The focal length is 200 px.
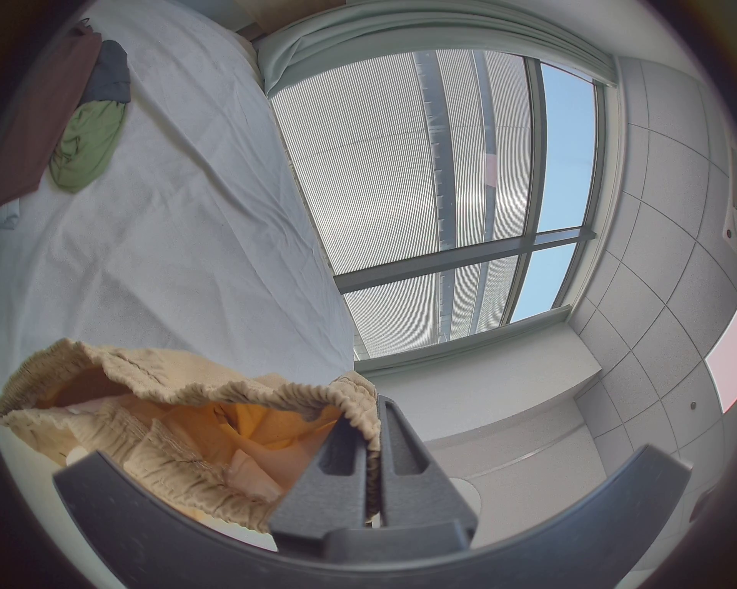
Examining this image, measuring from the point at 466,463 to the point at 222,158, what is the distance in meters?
2.838

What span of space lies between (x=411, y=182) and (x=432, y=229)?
36.7cm

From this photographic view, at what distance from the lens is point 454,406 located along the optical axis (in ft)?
5.391

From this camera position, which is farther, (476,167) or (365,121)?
(476,167)

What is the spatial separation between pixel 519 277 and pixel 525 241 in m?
0.387

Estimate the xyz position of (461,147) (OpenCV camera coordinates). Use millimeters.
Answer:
(555, -881, 959)

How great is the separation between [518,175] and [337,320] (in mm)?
1616

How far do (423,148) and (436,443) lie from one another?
2.342m

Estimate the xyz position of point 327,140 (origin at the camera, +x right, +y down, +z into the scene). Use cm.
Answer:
(-21.6, -81.8, 88.8)

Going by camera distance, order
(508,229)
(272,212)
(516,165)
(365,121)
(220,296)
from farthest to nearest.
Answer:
(508,229) > (516,165) > (365,121) > (272,212) > (220,296)

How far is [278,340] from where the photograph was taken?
0.531 m

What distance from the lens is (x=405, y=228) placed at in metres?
1.303

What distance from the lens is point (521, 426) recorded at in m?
1.637

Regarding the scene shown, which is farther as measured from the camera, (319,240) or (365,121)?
(319,240)

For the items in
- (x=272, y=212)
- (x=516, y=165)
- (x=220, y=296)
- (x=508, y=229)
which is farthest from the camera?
(x=508, y=229)

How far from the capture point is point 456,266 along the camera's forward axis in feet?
4.599

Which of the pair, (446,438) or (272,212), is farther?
(446,438)

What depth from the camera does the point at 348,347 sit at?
1342 mm

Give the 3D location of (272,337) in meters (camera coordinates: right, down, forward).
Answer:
(-0.264, 0.117, 0.507)

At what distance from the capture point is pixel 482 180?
110.4 centimetres

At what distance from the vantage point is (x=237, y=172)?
44.7 cm

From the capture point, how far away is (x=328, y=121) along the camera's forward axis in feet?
2.693

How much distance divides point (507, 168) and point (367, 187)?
98.1 cm
